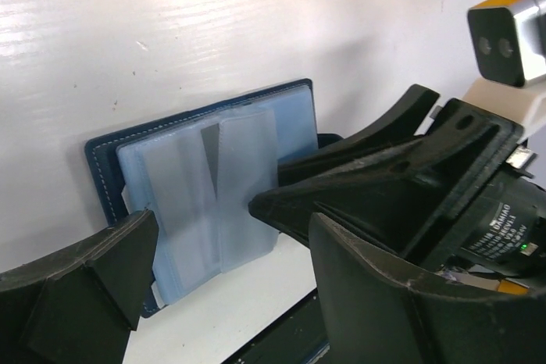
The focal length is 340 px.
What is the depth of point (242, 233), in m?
0.215
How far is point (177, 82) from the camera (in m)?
0.180
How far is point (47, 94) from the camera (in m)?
0.144
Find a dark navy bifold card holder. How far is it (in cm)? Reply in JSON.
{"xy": [185, 165], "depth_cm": 18.3}
